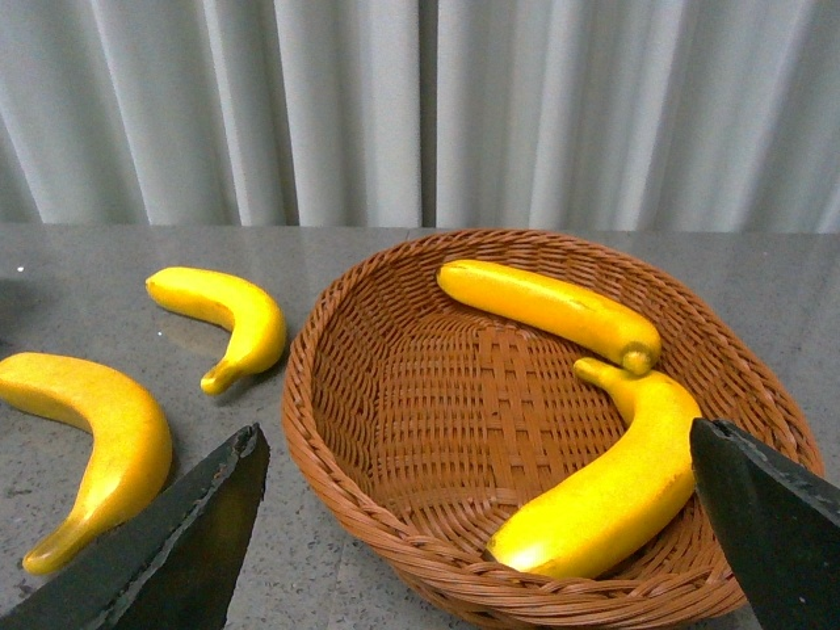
gripper lateral delta to the bent banana at (553, 305) (inches; use signs: + is right):
+3.4
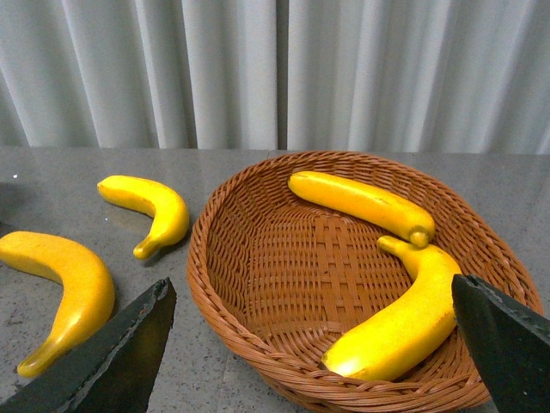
gripper lateral delta to the bent banana at (373, 204) (inches; count right as positive):
+3.8
